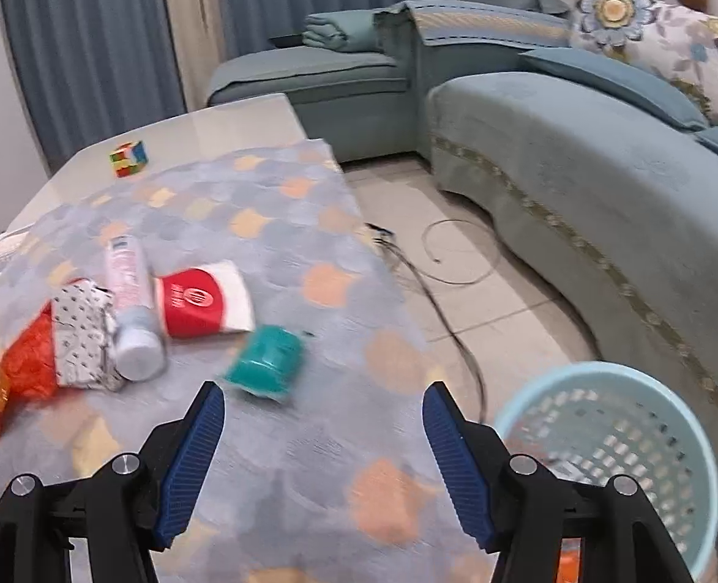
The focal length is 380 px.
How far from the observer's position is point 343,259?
1.158 ft

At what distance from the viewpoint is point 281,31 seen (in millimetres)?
1780

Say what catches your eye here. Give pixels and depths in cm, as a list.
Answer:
- puzzle cube [128, 158]: 60.4 cm
- teal tub [266, 360]: 23.7 cm
- white bottle [131, 311]: 25.4 cm
- sofa [603, 207]: 59.8 cm
- basket [615, 384]: 31.8 cm
- red-and-white cup [204, 298]: 27.7 cm

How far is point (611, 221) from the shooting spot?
0.59 m

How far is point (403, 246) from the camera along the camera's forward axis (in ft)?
3.40

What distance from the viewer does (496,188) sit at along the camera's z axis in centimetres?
94.9

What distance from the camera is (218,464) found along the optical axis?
206 millimetres

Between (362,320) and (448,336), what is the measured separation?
537 mm

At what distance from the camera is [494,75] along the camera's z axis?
3.112ft

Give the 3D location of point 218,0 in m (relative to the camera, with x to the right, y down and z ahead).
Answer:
(-0.744, -1.647, 1.542)

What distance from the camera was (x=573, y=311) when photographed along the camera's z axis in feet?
2.66

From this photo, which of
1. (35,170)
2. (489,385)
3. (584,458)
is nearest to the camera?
(584,458)

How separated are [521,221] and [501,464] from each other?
2.928 ft

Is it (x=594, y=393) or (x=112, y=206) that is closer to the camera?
(x=594, y=393)

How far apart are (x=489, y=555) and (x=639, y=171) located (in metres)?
0.65

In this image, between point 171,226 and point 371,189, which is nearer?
point 171,226

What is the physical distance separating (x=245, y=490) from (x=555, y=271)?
815 mm

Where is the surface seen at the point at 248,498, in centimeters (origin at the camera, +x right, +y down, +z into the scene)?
(-6.2, 12.1, 19.0)
